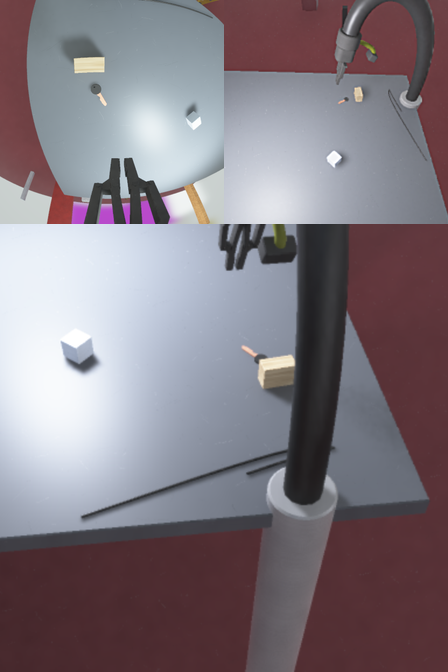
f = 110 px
How far away does the key located at 97,92 sit from the point where this was shot?
a. 65mm b. 228mm c. 427mm d. 122mm
Answer:
b.
Tell me the distance from the viewpoint to the surface at 148,7.
a. 67mm b. 145mm c. 31mm d. 316mm
Answer:
b.
Say whether the block located at 89,64 is located less than 300mm from the camera that shot this.
a. No b. Yes
Answer:
b.
What's the distance from my viewpoint to the surface at 153,55?
a. 434mm b. 91mm c. 946mm d. 199mm
Answer:
d.
Using depth, how far is the key located at 97,92 from the surface at 105,86?
a. 31mm b. 48mm c. 20mm
Answer:
c.
Give me the depth of the surface at 144,99.
a. 134mm b. 245mm
Answer:
b.
What is the depth value of the surface at 167,174?
a. 444mm b. 256mm
Answer:
a.
Distance from camera: which is greater, the surface at 38,155 or the surface at 58,44?
a. the surface at 38,155 b. the surface at 58,44
Answer:
a.
